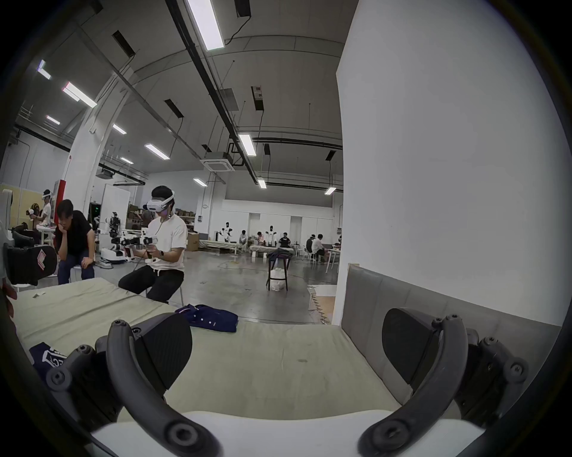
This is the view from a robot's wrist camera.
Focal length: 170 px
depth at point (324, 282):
3.82 m
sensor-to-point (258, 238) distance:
8.66 m
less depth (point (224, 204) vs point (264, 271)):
Point (264, 271)
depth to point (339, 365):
0.51 m
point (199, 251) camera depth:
7.22 m
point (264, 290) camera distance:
2.97 m
